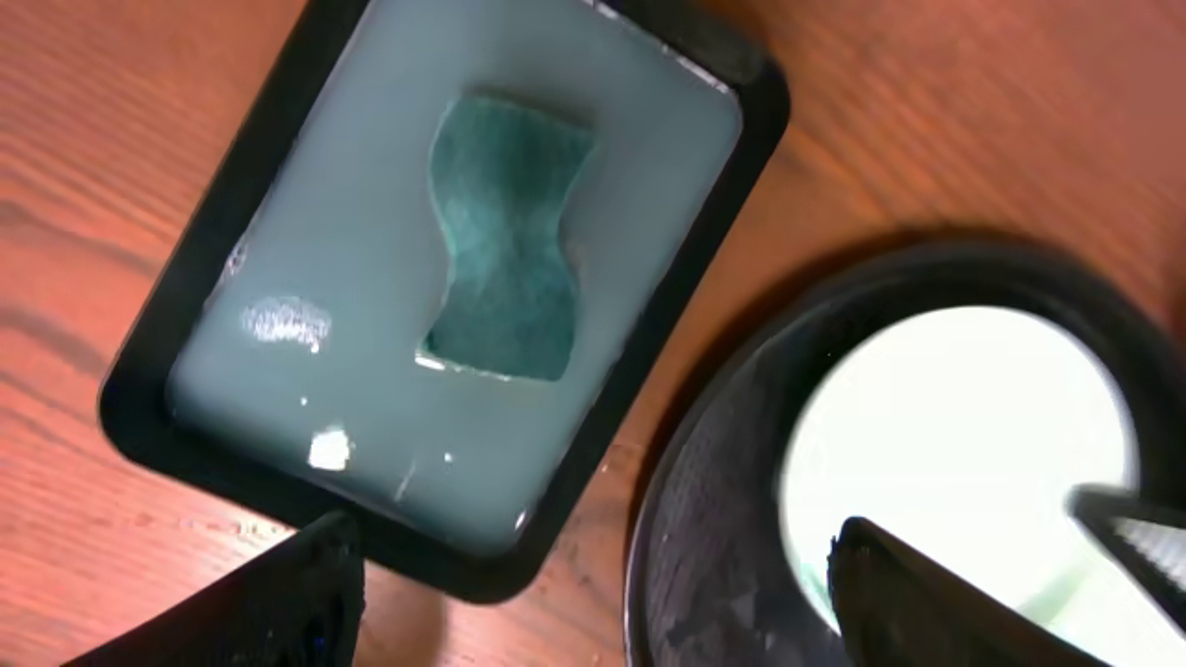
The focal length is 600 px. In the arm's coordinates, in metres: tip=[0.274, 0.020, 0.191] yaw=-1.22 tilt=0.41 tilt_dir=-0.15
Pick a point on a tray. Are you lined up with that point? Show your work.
Tray: pixel (714, 501)
Where the gripper would land: (513, 367)
Offset right in the image ≈ 0.102 m
Offset up in the image ≈ -0.074 m
Image right, in the arm's axes = (cos(yaw), sin(yaw)) = (cos(-1.22), sin(-1.22)) = (0.344, -0.939)
Image up, in the arm's axes = (-sin(yaw), cos(yaw)) = (0.939, 0.344)
Move = offset right × image right + offset up × image up = 0.102 × (0.344, -0.939) + (-0.074) × (0.939, 0.344) = (-0.034, -0.121) m
New position = tip + move = (0.274, 0.020) + (-0.034, -0.121) = (0.240, -0.101) m
Length of the move = √((-0.034)² + (-0.121)²) = 0.126 m
Lined up (within 0.02 m)? 0.126 ≥ 0.02, so no
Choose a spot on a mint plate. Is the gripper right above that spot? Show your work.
Mint plate: pixel (946, 462)
Where the gripper would land: (513, 367)
Offset right in the image ≈ 0.232 m
Offset up in the image ≈ -0.057 m
Image right, in the arm's axes = (cos(yaw), sin(yaw)) = (cos(-1.22), sin(-1.22)) = (0.344, -0.939)
Image up, in the arm's axes = (-sin(yaw), cos(yaw)) = (0.939, 0.344)
Move = offset right × image right + offset up × image up = 0.232 × (0.344, -0.939) + (-0.057) × (0.939, 0.344) = (0.026, -0.237) m
New position = tip + move = (0.274, 0.020) + (0.026, -0.237) = (0.300, -0.217) m
Length of the move = √(0.026² + (-0.237)²) = 0.238 m
Lined up (within 0.02 m)? 0.238 ≥ 0.02, so no
